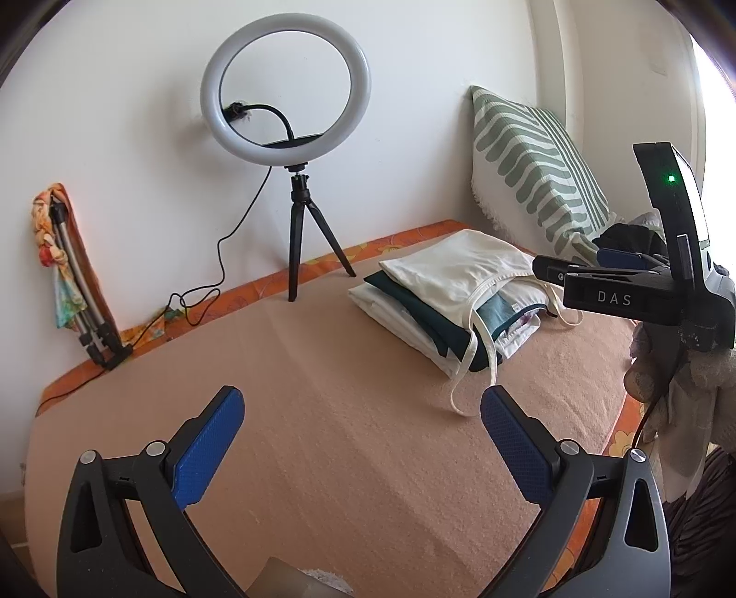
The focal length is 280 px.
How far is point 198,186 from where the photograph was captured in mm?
401

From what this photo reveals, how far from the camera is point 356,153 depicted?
0.540 meters

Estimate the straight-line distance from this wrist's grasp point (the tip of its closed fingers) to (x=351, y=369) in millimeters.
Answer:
212

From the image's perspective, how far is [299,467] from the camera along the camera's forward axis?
23.2 centimetres

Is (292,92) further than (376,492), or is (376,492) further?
(292,92)

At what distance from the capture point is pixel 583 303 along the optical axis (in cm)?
12.6

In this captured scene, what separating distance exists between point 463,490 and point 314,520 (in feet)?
0.440

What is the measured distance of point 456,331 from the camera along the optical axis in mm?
296

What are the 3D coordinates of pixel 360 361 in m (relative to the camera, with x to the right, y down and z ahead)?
(-0.004, 0.070, 0.348)

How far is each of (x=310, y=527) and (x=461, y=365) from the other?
220mm

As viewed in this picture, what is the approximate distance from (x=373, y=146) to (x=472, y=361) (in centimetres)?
50.0

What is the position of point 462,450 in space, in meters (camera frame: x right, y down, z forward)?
(0.098, 0.142, 0.238)

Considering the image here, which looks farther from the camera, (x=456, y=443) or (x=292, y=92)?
(x=292, y=92)

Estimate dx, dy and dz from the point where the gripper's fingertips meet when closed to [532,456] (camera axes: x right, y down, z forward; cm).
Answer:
(5.1, 1.0, -6.6)

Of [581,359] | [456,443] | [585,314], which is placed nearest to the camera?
[456,443]

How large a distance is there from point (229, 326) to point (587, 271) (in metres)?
0.462

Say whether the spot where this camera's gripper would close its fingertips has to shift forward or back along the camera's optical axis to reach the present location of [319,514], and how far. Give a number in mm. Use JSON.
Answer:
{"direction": "forward", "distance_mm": 64}

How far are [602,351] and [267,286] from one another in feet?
1.966

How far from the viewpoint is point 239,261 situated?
51.4 cm

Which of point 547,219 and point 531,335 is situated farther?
point 547,219

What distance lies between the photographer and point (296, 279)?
1.535 ft

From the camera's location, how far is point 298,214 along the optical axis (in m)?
0.438

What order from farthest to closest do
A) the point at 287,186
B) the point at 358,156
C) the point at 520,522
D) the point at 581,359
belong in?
1. the point at 358,156
2. the point at 287,186
3. the point at 581,359
4. the point at 520,522

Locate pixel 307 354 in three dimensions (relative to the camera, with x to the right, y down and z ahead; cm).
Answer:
(-7.4, 6.5, 36.4)

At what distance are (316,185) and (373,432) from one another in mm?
469

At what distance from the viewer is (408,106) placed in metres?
0.541

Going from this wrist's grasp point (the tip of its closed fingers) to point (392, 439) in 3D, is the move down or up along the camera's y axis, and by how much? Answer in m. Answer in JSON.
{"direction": "down", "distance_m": 0.098}
